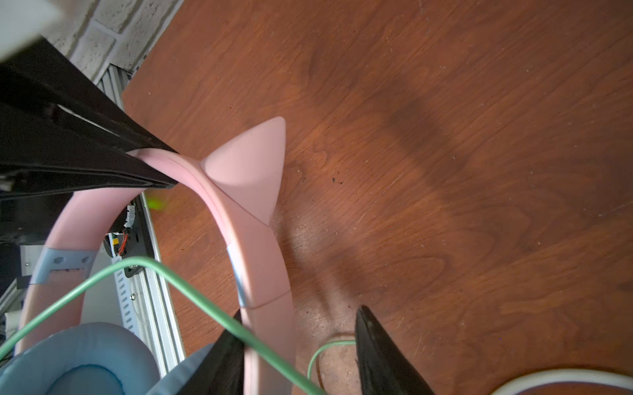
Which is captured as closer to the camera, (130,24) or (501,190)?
(501,190)

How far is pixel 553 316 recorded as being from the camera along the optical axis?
0.495 ft

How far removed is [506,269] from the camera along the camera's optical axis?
0.163 meters

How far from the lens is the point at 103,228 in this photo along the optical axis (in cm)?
15.1

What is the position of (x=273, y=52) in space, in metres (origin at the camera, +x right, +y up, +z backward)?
(-0.037, 0.165, -0.279)

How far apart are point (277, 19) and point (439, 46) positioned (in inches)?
7.63

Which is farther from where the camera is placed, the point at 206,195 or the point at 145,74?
the point at 145,74

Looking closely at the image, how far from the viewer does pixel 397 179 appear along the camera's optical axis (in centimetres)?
20.2

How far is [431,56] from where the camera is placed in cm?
19.7

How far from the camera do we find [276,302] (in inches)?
3.56

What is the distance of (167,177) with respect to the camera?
0.430 feet

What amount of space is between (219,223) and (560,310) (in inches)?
8.86

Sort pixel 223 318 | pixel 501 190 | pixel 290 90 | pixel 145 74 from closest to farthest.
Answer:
1. pixel 223 318
2. pixel 501 190
3. pixel 290 90
4. pixel 145 74

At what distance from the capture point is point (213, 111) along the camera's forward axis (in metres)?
0.321

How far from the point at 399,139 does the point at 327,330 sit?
18.7 cm

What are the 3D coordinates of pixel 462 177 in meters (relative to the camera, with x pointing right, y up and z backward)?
(0.129, 0.011, -0.180)

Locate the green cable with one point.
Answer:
[204,303]

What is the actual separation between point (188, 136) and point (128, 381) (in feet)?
0.979
